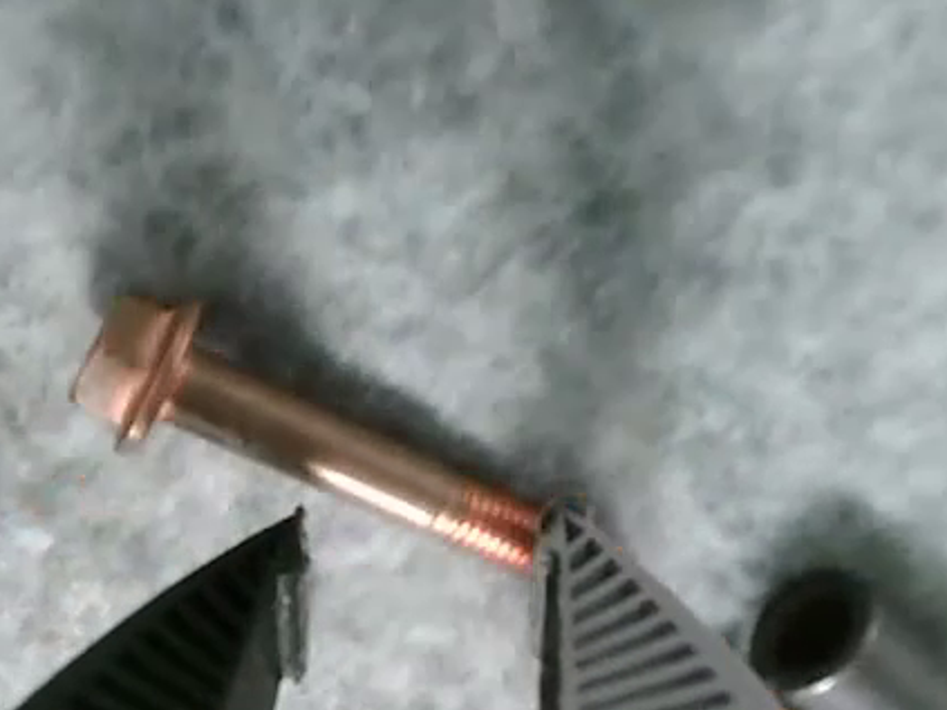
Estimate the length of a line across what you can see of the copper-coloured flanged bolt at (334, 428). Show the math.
Real size ≈ 5.1 cm
Edges: (92, 346), (503, 486)
Size in the image = √((503 − 92)² + (486 − 346)²) = 434 px
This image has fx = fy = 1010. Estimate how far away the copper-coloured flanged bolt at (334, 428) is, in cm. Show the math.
Depth = focal length × real size ÷ size in the image = 1010 × 5.1 ÷ 434 = 11.9 cm
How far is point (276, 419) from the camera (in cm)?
11.7
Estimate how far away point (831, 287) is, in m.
0.11
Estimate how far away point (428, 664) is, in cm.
13.6
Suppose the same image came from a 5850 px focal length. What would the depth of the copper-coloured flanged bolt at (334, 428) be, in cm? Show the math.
Depth = focal length × real size ÷ size in the image = 5850 × 5.1 ÷ 434 = 68.7 cm
